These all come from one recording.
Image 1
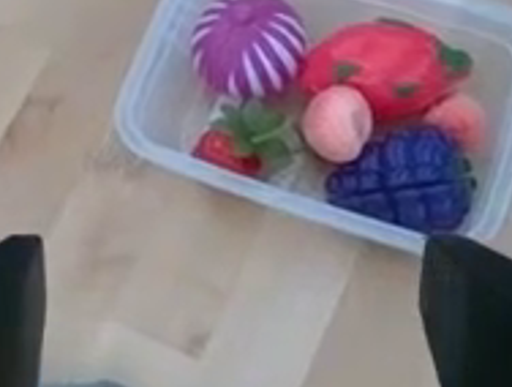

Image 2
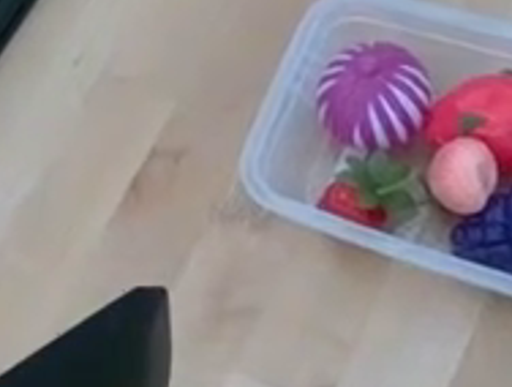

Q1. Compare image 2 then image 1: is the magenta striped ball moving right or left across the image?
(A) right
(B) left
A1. B

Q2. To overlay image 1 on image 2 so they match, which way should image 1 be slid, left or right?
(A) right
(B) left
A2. A

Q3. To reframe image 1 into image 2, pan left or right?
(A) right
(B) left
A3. B

